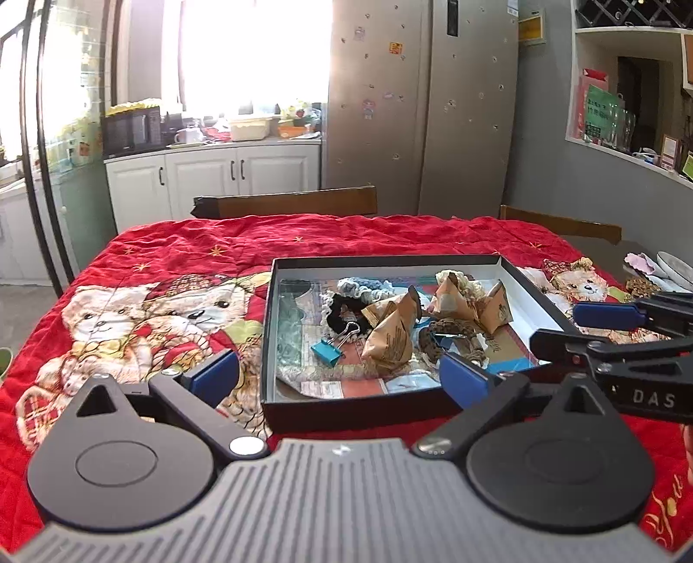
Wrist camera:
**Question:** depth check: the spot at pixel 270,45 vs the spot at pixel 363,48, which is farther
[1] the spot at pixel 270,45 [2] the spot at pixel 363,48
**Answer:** [1] the spot at pixel 270,45

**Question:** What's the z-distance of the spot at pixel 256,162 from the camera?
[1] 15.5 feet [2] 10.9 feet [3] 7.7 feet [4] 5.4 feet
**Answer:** [4] 5.4 feet

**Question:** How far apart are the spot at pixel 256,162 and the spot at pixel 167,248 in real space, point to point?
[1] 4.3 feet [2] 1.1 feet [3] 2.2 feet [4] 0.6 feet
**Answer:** [1] 4.3 feet

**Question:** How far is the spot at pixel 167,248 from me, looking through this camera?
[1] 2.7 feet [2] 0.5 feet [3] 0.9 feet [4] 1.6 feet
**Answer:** [4] 1.6 feet

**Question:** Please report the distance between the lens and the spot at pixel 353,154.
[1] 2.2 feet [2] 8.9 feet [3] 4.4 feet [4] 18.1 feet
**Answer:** [3] 4.4 feet

